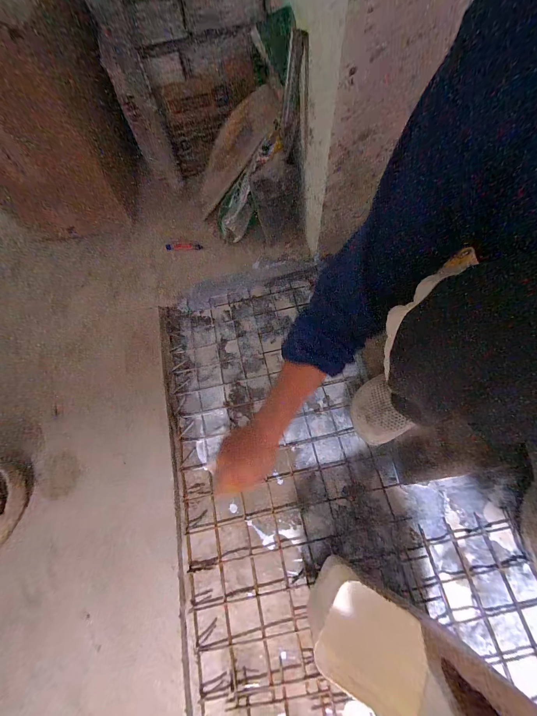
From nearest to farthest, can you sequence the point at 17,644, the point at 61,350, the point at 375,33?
1. the point at 375,33
2. the point at 17,644
3. the point at 61,350

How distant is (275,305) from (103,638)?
0.715 metres

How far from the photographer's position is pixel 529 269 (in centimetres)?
37.6

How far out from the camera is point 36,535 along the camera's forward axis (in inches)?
19.86

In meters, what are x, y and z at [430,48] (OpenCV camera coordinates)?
(0.217, -0.415, 0.358)

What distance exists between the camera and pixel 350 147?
1.509 feet

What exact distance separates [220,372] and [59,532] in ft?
1.404

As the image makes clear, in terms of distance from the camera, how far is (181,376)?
24.93 inches

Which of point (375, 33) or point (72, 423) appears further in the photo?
point (72, 423)

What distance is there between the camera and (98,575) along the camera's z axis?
478 millimetres

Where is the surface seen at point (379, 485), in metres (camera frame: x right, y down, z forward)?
(0.217, 0.250, 0.522)

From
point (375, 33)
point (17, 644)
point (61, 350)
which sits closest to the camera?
point (375, 33)

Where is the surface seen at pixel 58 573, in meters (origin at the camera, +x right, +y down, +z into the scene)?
(-0.380, 0.390, 0.484)

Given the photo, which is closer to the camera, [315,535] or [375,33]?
[375,33]

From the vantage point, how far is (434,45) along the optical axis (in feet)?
1.169

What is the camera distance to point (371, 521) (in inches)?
19.73

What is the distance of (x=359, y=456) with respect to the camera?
541 millimetres

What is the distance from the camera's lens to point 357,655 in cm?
34.4

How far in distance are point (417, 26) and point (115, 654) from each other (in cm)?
100.1

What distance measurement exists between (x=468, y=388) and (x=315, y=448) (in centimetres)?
29.6

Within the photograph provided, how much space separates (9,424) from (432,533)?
887mm

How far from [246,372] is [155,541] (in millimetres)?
370

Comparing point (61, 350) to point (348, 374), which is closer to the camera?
point (348, 374)
